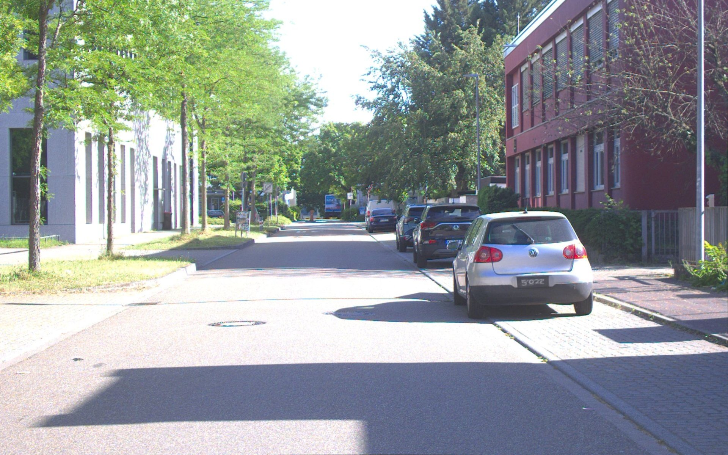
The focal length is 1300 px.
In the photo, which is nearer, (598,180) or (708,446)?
(708,446)

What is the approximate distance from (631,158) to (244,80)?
1801cm

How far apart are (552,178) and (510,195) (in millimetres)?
2063

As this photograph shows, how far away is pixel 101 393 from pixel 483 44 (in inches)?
2561

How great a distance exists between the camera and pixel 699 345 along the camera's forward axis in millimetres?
14158

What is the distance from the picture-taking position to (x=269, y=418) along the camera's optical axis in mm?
9517

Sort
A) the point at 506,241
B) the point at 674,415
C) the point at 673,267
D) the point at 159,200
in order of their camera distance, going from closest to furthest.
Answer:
the point at 674,415 → the point at 506,241 → the point at 673,267 → the point at 159,200

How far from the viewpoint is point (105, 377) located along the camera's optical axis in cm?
1191

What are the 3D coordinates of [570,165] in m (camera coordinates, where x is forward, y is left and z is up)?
(47.35, -7.63, 2.09)

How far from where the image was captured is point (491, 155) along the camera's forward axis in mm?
73634

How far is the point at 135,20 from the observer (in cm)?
2594

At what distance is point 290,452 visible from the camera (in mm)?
8170

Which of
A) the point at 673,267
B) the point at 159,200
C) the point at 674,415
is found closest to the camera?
the point at 674,415

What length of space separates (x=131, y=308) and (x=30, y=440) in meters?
11.9

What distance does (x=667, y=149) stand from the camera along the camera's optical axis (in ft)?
114

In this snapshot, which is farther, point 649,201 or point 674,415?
point 649,201

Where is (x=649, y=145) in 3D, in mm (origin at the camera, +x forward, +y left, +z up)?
(34942, -7738, 2059)

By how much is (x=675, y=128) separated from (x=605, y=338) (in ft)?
68.0

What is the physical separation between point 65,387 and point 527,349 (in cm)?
540

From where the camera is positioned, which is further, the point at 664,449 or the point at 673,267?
the point at 673,267

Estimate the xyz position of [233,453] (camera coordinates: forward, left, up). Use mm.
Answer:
(8205, 806, -1448)

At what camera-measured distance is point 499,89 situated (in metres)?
71.6

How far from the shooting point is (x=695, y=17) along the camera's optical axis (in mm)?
34756
